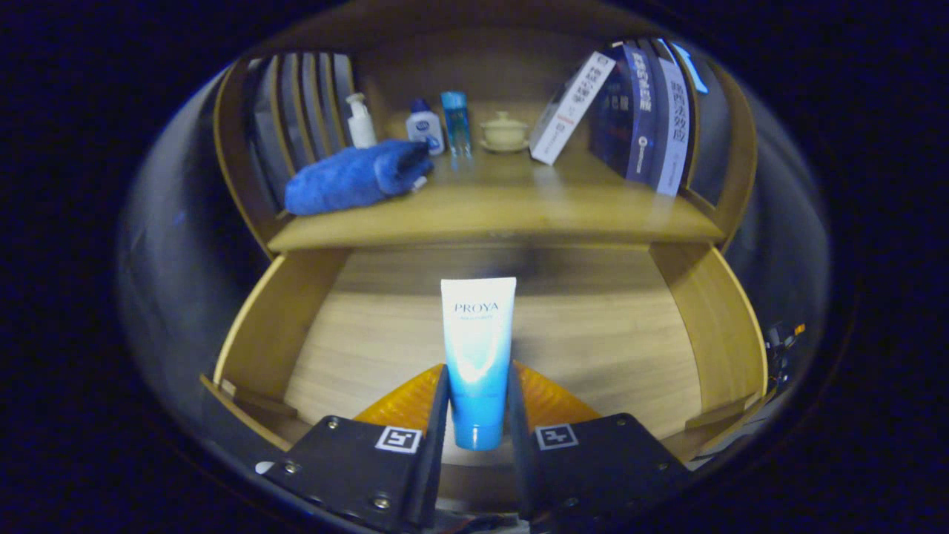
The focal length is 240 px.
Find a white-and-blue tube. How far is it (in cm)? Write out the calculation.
Position in the image: (477, 348)
Endpoints: (445, 364), (510, 364)
Span in the image = 510 - 445 = 65 px
Actual span ~ 3.6 cm
Depth = focal length * actual span / span in the image = 240 * 3.6 / 65 = 13.3 cm
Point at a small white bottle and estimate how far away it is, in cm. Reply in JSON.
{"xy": [425, 127], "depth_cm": 33.8}
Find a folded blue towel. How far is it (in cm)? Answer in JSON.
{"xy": [355, 178], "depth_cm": 20.5}
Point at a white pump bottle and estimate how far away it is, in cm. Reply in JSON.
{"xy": [361, 120], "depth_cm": 29.0}
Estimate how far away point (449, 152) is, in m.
0.40
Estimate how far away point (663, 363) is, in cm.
19.7
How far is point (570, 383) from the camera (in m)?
0.20
